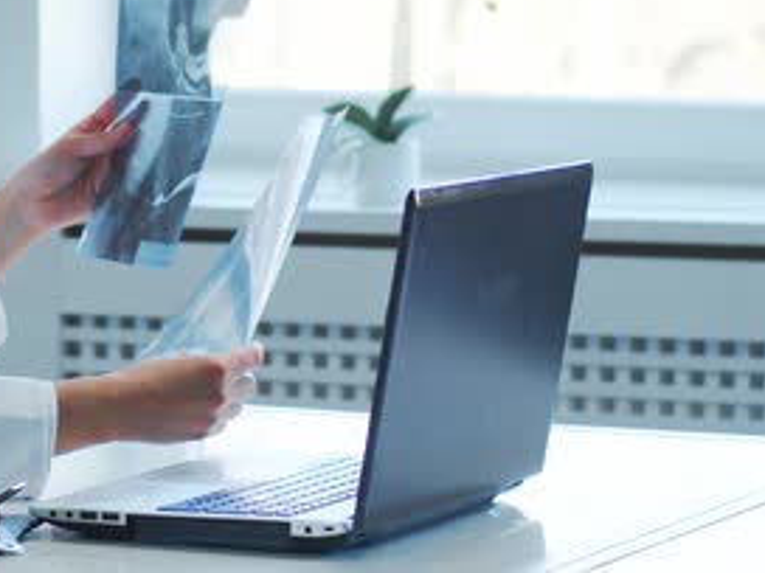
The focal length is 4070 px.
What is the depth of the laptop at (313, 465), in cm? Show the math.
Endpoints: (97, 537), (588, 162)
True size ≈ 43.7 cm
Apparent size = sqrt((588 - 97)^2 + (537 - 162)^2) = 618 px
Distance from the camera = focal length * true size / apparent size = 4070 * 43.7 / 618 = 287.8 cm
